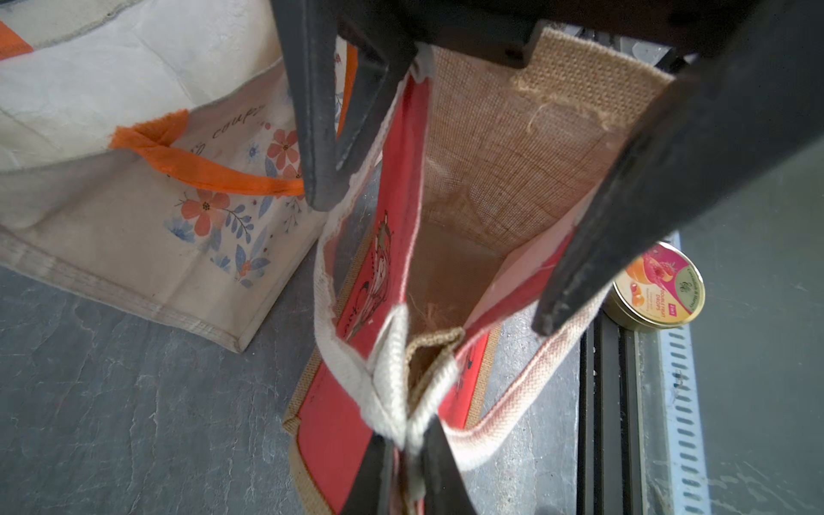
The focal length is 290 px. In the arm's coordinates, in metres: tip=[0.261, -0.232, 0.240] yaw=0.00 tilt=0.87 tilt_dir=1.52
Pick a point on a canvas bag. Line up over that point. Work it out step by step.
Canvas bag: pixel (485, 195)
Where the gripper would land: (409, 423)
Offset right in the image ≈ 0.069 m
Offset up in the image ≈ 0.149 m
Image right, in the arm's axes = (cos(yaw), sin(yaw)) = (cos(0.00), sin(0.00)) = (1.000, 0.000)
Image up, in the arm's axes = (-sin(yaw), cos(yaw)) = (0.000, 1.000)
Move = offset right · image right + offset up · image up = 0.069 · (1.000, 0.000) + 0.149 · (0.000, 1.000) = (0.069, 0.149) m
Goal = tip + move = (0.261, -0.232) + (0.069, 0.149) = (0.330, -0.083) m
Distance to move = √(0.069² + 0.149²) = 0.164 m
Lined up already (within 0.02 m)? 0.164 ≥ 0.02, so no
